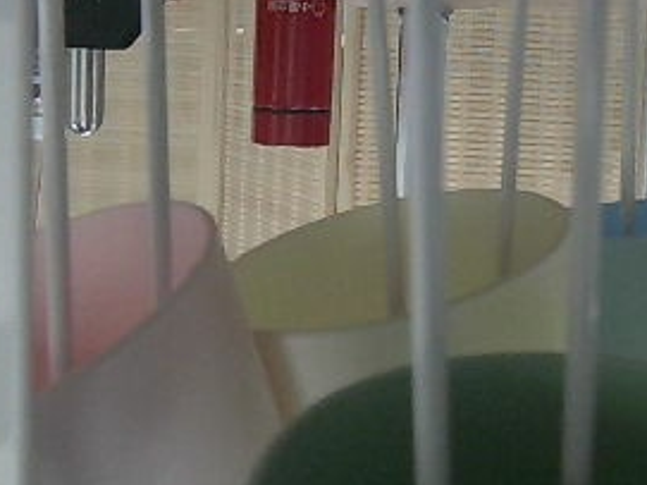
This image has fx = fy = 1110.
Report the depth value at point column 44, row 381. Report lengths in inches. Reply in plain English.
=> About 6.6 in.
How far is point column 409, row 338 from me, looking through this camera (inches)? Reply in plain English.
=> About 7.6 in from the camera.
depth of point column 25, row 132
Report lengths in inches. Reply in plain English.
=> It's about 4.4 in away.
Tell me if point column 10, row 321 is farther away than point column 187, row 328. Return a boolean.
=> False
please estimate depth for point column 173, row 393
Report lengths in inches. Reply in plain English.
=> Depth: 6.2 in.
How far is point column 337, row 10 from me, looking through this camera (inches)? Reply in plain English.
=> Close to 33.6 in.
